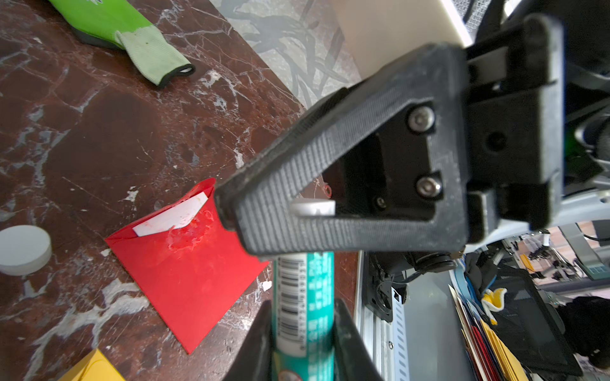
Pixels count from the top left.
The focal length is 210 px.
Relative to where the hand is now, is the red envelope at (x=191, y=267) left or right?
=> Left, I think.
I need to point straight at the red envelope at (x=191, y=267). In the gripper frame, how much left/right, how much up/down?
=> It's 0.105 meters left and 0.064 meters down.
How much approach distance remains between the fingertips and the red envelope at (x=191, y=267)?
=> About 0.086 meters along the axis.
